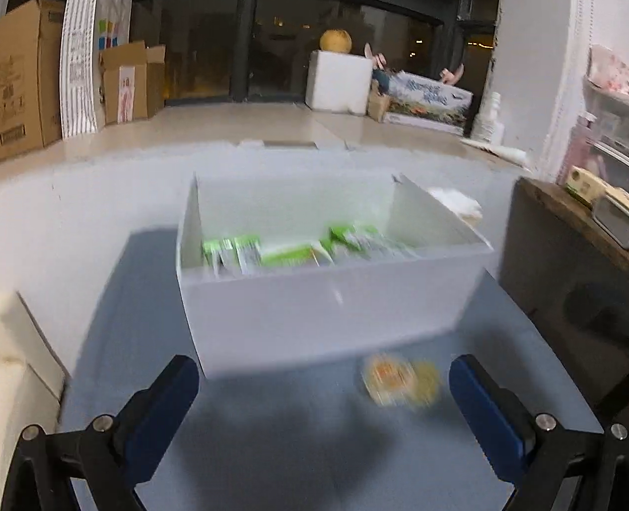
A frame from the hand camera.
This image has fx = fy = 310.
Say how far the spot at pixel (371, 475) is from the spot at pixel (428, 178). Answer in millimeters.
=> They're about 536 mm apart.
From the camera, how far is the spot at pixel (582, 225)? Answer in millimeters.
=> It's about 449 mm away.
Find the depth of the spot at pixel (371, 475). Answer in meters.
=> Its depth is about 0.19 m.
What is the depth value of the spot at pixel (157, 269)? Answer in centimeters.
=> The spot at pixel (157, 269) sits about 38 cm away.
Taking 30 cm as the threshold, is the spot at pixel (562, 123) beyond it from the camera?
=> Yes.
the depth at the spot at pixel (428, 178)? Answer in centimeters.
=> Close to 57 cm.
